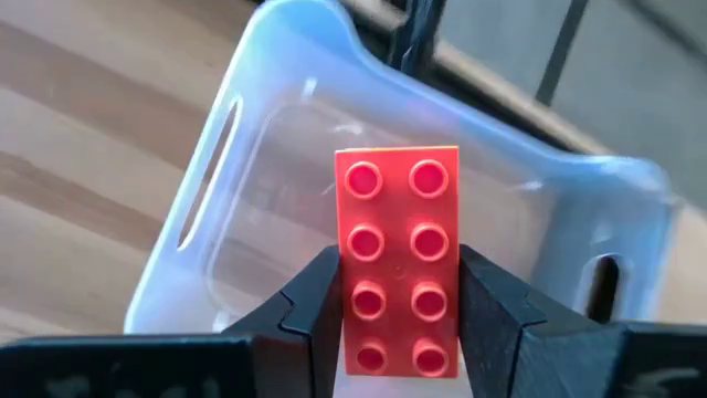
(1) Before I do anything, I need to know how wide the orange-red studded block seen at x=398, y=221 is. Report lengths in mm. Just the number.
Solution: 31
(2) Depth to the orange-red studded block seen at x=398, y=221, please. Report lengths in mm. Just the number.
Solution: 93
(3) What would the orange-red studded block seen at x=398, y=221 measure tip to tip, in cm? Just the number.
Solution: 6.1
